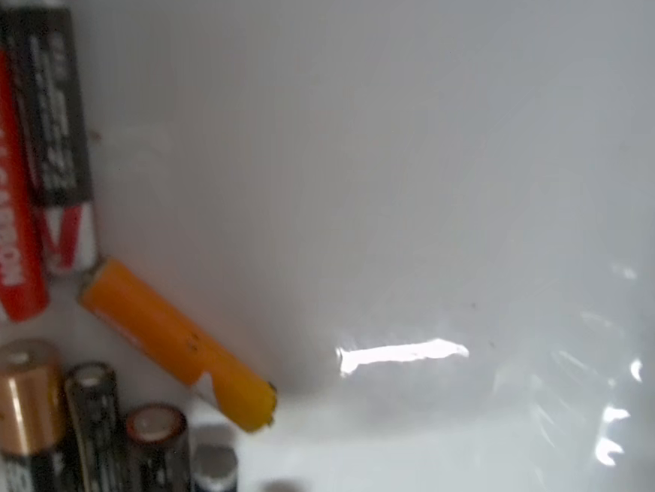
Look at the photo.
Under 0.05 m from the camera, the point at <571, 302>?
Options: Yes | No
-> No
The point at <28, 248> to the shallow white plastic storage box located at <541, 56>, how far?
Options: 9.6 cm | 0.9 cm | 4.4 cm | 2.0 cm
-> 9.6 cm
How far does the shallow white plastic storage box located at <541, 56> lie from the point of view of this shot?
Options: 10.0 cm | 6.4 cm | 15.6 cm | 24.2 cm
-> 10.0 cm
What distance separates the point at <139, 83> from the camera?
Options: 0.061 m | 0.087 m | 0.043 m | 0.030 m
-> 0.087 m
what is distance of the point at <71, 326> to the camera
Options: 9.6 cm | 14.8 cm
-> 9.6 cm
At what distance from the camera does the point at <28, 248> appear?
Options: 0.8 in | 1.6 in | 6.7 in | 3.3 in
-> 3.3 in
